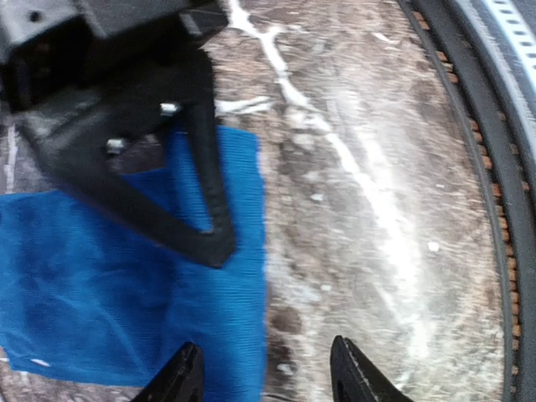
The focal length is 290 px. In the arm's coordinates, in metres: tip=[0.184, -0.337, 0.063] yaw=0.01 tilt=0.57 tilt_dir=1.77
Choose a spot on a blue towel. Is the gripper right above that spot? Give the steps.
Blue towel: pixel (99, 303)
Going straight down, the gripper lands at: (279, 318)
Error right in the picture: about -0.102 m
Error up in the picture: about 0.003 m
Picture right, in the arm's axes = (cos(yaw), sin(yaw)) = (cos(0.01), sin(0.01)) = (1.000, 0.010)
Picture up, in the arm's axes = (-sin(yaw), cos(yaw)) = (-0.010, 1.000)
Move = error right * picture right + error up * picture up = -0.102 * (1.000, 0.010) + 0.003 * (-0.010, 1.000) = (-0.102, 0.002) m
Target = tip + move = (0.184, -0.337) + (-0.102, 0.002) = (0.082, -0.335) m
Length of the move = sqrt((-0.102)^2 + 0.002^2) = 0.102 m
Lined up (within 0.02 m)? 0.102 >= 0.02, so no
